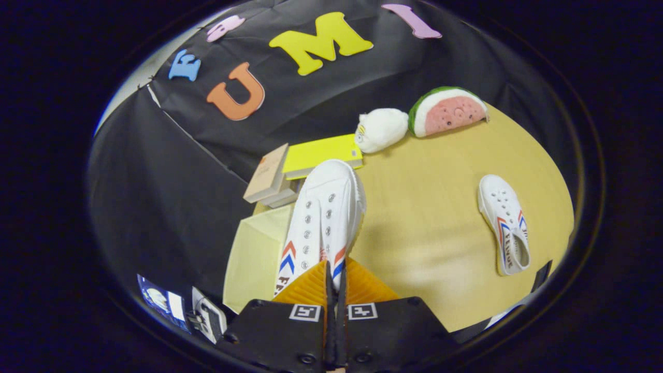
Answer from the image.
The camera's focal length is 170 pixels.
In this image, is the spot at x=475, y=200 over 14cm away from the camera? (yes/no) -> yes
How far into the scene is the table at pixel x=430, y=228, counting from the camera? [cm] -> 30.6cm
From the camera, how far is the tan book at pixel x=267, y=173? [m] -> 0.569m
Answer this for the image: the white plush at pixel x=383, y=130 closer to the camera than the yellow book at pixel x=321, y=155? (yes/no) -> yes
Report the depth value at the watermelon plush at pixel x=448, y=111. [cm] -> 34.8cm
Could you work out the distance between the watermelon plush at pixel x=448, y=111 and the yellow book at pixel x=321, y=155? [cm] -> 44.0cm
